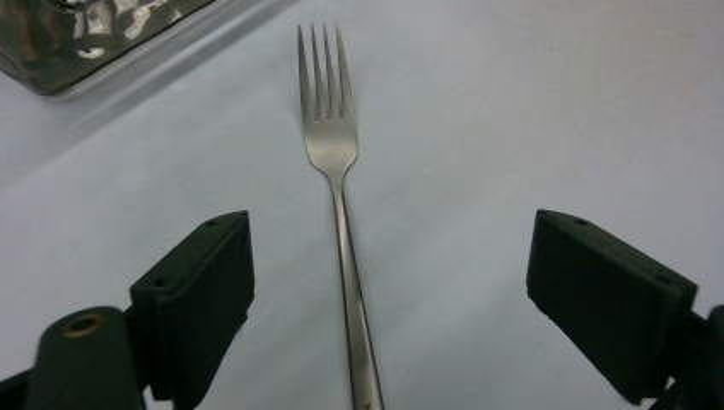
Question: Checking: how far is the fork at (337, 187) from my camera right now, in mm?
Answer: 164

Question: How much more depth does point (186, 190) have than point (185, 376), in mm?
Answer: 94

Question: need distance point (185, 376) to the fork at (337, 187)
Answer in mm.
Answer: 107

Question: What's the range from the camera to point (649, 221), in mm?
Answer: 168

